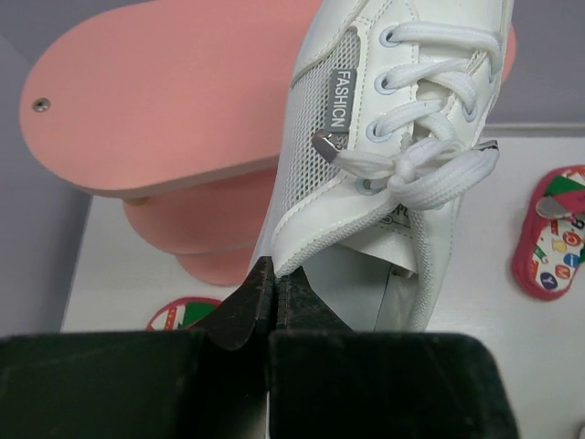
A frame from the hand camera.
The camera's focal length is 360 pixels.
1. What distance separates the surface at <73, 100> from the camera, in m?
~0.271 meters
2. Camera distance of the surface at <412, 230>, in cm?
~12.2 centimeters
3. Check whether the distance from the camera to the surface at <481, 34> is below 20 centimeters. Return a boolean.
true
